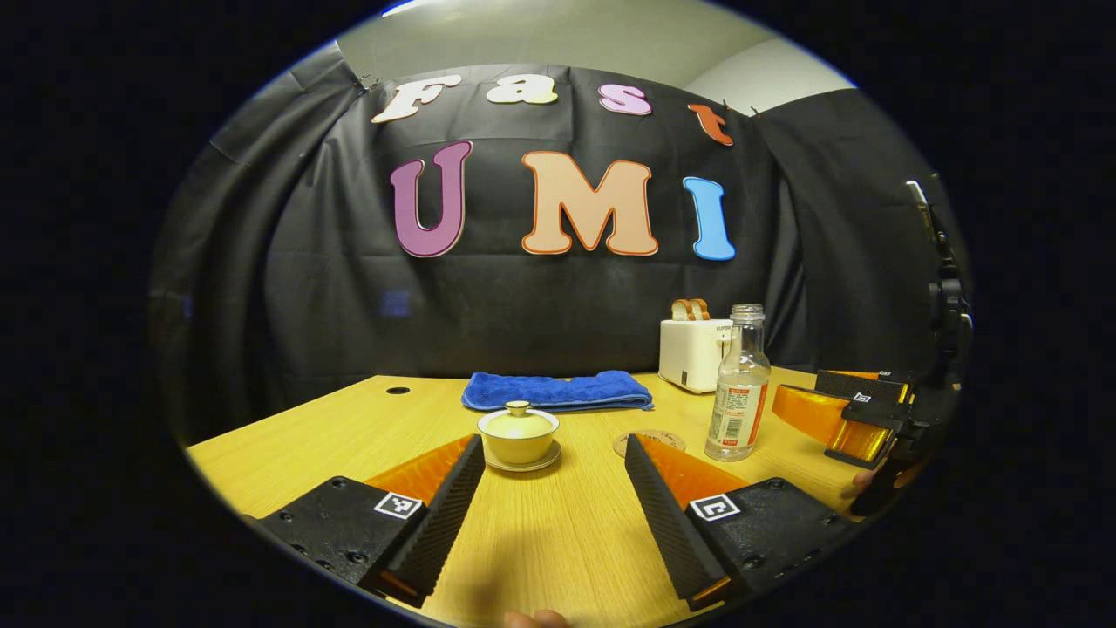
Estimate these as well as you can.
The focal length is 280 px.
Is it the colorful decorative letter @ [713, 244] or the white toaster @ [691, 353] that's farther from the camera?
The farther one is the colorful decorative letter.

